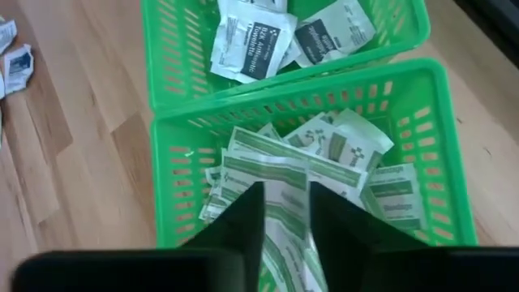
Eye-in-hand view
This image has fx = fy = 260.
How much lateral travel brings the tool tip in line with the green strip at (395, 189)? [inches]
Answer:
right: 2 inches
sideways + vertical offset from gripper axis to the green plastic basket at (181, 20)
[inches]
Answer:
left: 3 inches, then up: 3 inches
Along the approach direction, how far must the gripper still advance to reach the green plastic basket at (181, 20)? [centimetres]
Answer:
12 centimetres
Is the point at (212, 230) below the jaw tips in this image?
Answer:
yes
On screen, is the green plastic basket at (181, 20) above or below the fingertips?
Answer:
above
